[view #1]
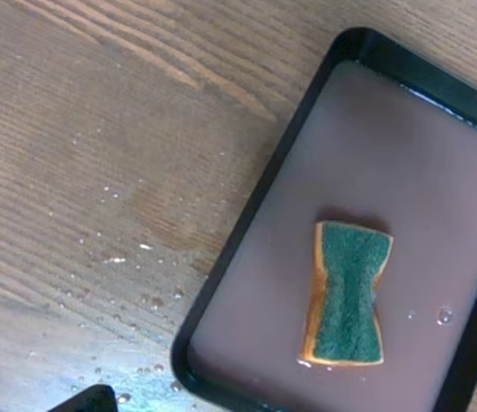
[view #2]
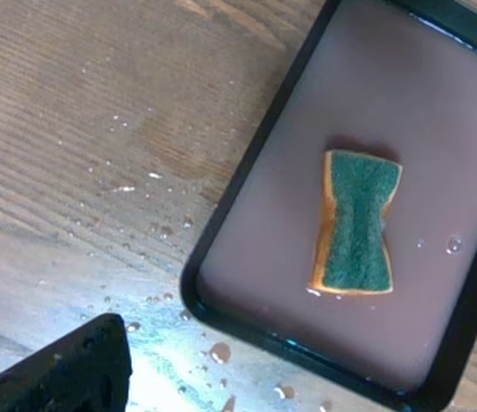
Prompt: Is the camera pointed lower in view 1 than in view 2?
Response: no

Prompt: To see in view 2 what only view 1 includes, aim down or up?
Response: up

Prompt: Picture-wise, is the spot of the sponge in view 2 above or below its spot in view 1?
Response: above

